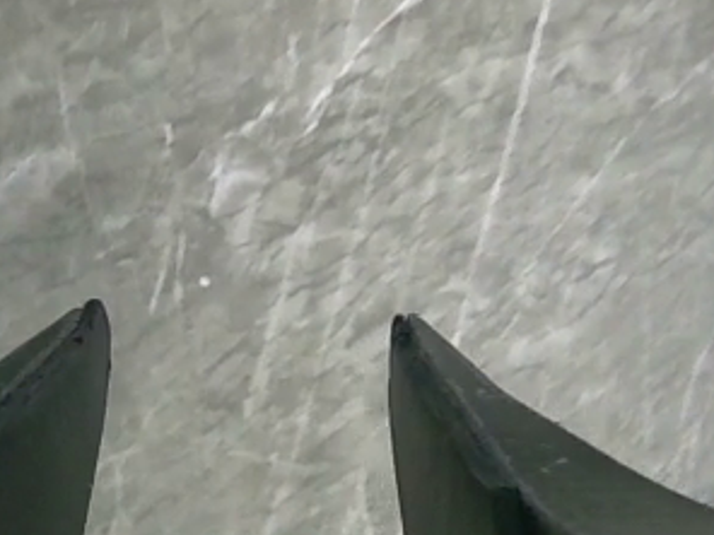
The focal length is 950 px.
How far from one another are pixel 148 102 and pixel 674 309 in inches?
14.04

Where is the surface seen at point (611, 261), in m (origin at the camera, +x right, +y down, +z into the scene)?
(0.130, -0.004, 0.498)

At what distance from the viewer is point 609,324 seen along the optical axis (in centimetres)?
51.0

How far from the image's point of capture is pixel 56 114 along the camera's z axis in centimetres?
28.5

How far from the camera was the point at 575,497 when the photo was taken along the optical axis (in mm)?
81

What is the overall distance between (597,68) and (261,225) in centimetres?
19.9

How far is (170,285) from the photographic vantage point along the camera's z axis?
1.073 feet

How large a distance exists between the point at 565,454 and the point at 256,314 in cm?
26.8

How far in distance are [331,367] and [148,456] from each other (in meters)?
0.09

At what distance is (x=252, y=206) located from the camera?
34.1 centimetres

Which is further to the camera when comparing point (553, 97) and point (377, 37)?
point (553, 97)

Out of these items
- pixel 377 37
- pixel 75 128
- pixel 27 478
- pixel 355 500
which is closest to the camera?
pixel 27 478

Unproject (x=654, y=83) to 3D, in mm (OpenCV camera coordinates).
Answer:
(150, -94, 487)

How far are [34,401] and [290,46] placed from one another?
0.25m

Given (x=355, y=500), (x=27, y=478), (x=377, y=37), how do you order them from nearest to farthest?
(x=27, y=478), (x=377, y=37), (x=355, y=500)

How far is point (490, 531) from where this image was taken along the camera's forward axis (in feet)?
0.26

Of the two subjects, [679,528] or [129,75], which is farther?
[129,75]

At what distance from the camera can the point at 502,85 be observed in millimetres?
414

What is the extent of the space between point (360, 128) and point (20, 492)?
0.28 m

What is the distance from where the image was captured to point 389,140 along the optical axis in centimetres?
37.8

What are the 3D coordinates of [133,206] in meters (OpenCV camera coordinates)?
(-0.075, -0.021, 0.310)

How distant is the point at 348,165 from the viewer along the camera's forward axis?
14.46 inches

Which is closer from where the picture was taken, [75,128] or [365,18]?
[75,128]
